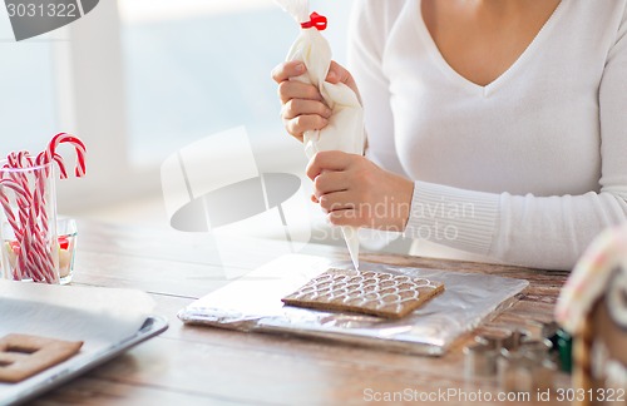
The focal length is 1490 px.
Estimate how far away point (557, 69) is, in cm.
149.7
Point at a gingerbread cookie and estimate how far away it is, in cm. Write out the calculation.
Pixel: (365, 292)
Opposite edges: (281, 300), (443, 290)
Apparent size = √((443 − 281)² + (300 − 290)²) = 162 px
Real size ≈ 14.0 cm
Depth = focal length × real size / apparent size = 1490 × 14.0 / 162 = 128.8 cm
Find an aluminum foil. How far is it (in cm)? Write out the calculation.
Pixel: (354, 327)
Opposite edges: (186, 307), (509, 305)
Apparent size = √((509 − 186)² + (307 − 305)²) = 323 px
Real size ≈ 27.6 cm
Depth = focal length × real size / apparent size = 1490 × 27.6 / 323 = 127.3 cm
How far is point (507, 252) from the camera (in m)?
1.440
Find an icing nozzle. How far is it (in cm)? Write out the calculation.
Pixel: (351, 243)
Opposite edges: (347, 226), (358, 270)
Apparent size = √((358 − 347)² + (270 − 226)²) = 45 px
Real size ≈ 4.2 cm
Depth = focal length × real size / apparent size = 1490 × 4.2 / 45 = 139.1 cm
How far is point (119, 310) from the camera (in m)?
1.243
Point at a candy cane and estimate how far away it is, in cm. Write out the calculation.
Pixel: (77, 148)
Opposite edges: (52, 139), (84, 163)
Apparent size = √((84 − 52)² + (163 − 139)²) = 40 px
Real size ≈ 3.8 cm
Depth = focal length × real size / apparent size = 1490 × 3.8 / 40 = 141.6 cm
